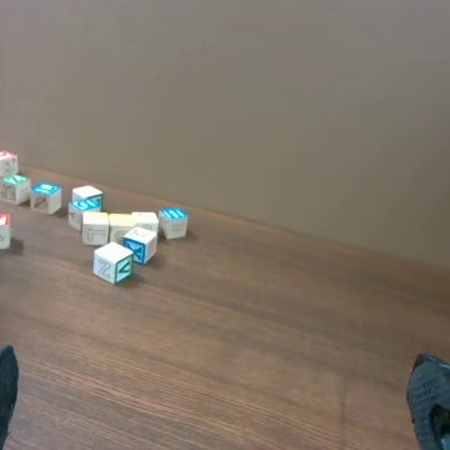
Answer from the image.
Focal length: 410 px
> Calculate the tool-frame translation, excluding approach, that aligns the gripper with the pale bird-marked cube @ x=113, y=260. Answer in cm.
10.6 cm left, then 13.8 cm down
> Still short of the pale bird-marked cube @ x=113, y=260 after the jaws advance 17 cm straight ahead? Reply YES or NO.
YES
